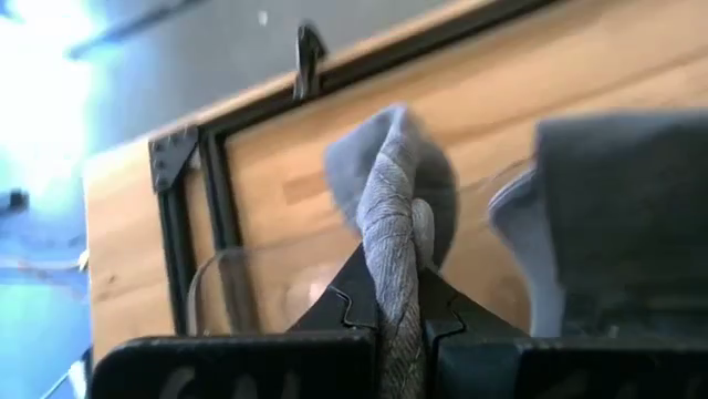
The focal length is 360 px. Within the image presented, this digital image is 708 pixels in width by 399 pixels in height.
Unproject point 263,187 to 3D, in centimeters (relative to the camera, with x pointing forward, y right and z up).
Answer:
(36.5, -9.4, 1.5)

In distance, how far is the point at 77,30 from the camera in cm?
188.9

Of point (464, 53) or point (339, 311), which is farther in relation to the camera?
point (464, 53)

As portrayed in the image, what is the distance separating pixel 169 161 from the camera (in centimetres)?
38.3

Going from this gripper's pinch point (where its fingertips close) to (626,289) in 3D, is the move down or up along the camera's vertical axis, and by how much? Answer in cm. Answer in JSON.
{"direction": "down", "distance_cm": 3.6}

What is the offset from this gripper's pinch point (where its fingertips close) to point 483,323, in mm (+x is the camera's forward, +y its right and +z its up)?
(-47, 12, -2)

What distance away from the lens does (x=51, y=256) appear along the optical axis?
158.5 centimetres

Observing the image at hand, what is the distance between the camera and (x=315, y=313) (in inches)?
2.59

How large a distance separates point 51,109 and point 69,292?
37.97 inches

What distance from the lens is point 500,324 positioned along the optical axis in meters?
0.063

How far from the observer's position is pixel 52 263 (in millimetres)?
1574

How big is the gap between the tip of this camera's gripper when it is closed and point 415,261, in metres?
0.025

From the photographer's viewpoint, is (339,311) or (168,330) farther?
(168,330)

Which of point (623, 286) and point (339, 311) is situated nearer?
point (339, 311)

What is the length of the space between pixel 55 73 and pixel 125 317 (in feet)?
7.075

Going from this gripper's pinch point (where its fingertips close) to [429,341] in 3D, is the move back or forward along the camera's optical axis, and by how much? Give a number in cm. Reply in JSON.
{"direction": "back", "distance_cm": 4.6}

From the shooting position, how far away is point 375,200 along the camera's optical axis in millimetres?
97

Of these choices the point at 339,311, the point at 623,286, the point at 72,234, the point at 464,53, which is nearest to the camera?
the point at 339,311

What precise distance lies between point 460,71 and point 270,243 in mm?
245

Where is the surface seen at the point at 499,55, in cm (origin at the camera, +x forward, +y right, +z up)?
(33.2, 13.3, 13.6)

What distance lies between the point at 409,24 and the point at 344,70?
3.07 inches

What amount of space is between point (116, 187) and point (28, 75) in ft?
7.277

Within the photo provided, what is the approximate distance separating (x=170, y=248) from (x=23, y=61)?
2425mm

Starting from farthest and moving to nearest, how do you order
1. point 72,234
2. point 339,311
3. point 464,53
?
1. point 72,234
2. point 464,53
3. point 339,311

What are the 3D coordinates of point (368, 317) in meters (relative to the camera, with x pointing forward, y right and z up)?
(0.064, 0.002, -0.020)

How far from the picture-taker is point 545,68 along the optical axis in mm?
318

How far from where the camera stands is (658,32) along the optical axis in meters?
0.301
